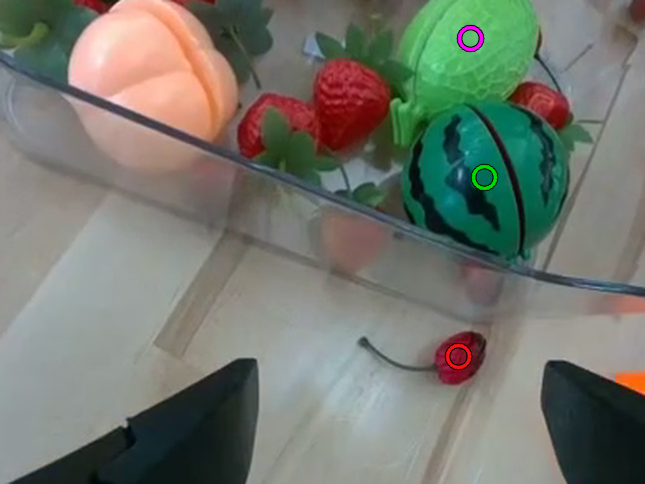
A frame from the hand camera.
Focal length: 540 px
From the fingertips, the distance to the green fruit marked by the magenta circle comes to 15.5cm.
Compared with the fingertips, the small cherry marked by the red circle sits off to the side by 3.0cm right.
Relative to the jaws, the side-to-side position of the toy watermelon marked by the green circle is 3.3cm right.
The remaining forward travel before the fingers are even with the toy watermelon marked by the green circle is 8.3cm.
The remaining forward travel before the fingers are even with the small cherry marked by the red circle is 9.4cm.
